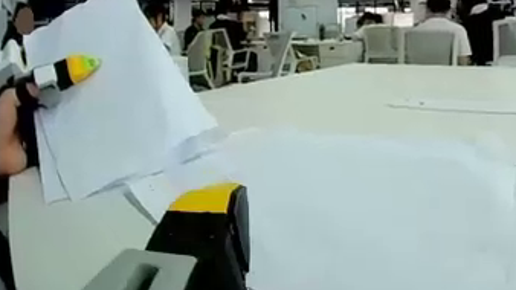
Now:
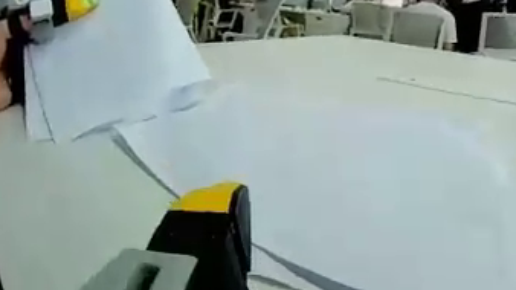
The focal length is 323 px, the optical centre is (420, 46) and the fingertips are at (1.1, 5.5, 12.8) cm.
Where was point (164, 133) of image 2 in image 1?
[172, 185]
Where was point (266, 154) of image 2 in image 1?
[269, 199]
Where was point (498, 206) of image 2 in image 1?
[502, 230]
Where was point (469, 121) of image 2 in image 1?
[478, 139]
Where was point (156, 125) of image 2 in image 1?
[164, 178]
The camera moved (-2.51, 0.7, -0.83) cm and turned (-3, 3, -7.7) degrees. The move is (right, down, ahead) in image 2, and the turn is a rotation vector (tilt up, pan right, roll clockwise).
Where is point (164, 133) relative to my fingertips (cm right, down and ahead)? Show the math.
Match in image 1: (172, 185)
Lens distortion: too large to triangulate
Depth by eye ~ 20.3 cm
Right of the camera ~ -21.8 cm
Down from the camera ~ 7.4 cm
From the fingertips = (right, down, depth) - fingertips = (-21.8, 7.4, 20.3) - (1.1, 5.5, 12.8) = (-22.9, 1.9, 7.5) cm
Is that point where the fingertips would close? no
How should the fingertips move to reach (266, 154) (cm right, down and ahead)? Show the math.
Match in image 1: (269, 199)
Lens distortion: too large to triangulate
Depth by eye ~ 22.2 cm
Right of the camera ~ -12.0 cm
Down from the camera ~ 8.5 cm
From the fingertips = (right, down, depth) - fingertips = (-12.0, 8.5, 22.2) - (1.1, 5.5, 12.8) = (-13.1, 3.0, 9.4) cm
Is that point where the fingertips would close? no
